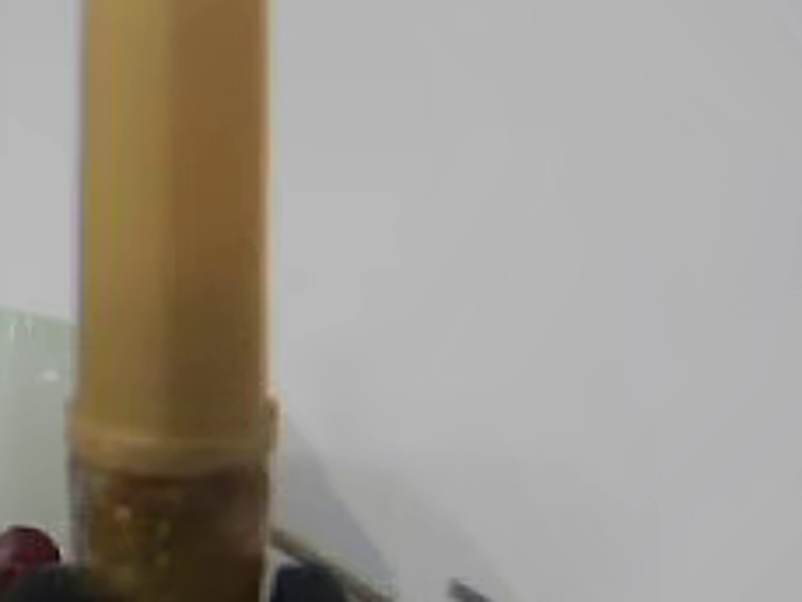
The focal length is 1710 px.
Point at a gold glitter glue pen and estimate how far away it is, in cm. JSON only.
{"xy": [169, 428], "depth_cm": 10.3}
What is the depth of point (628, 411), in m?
0.405
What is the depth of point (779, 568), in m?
0.352
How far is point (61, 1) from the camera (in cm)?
73.4
